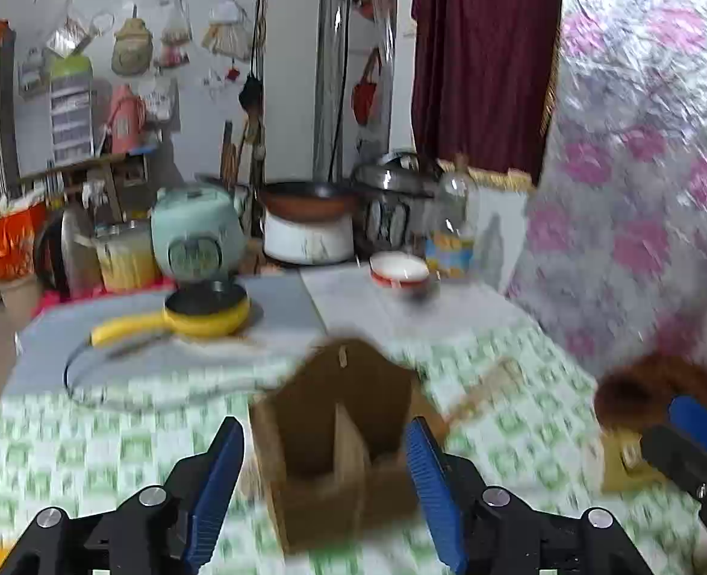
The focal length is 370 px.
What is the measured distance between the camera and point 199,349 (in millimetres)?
545

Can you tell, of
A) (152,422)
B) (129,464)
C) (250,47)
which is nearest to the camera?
(129,464)

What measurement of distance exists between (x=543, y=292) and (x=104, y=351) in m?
0.865

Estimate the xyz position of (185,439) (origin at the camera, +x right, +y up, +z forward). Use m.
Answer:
(-0.197, -0.175, 0.377)

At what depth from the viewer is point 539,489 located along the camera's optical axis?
0.346 metres

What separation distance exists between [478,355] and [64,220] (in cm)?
94.4

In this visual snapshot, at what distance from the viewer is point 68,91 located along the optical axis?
1.251 meters

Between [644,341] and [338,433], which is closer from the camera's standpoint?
[338,433]

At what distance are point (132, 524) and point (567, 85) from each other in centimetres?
81.3

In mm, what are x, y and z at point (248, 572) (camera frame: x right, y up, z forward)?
(-90, -251, 247)

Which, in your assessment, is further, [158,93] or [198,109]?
[198,109]

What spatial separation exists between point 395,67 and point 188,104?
4.440 ft

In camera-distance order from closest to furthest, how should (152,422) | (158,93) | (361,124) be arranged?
1. (152,422)
2. (158,93)
3. (361,124)

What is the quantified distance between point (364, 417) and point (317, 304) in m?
0.419

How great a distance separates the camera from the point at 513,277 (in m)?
0.802

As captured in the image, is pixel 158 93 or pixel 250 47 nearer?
pixel 158 93

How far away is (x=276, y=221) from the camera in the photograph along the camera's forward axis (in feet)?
2.748

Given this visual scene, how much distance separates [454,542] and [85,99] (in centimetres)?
213.4

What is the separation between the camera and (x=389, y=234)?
0.902 metres

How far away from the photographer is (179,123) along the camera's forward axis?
1904 mm

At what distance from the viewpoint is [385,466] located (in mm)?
254

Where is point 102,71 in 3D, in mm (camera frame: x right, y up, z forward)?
(-1406, 1329, 1517)

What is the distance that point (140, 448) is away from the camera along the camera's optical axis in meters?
0.351
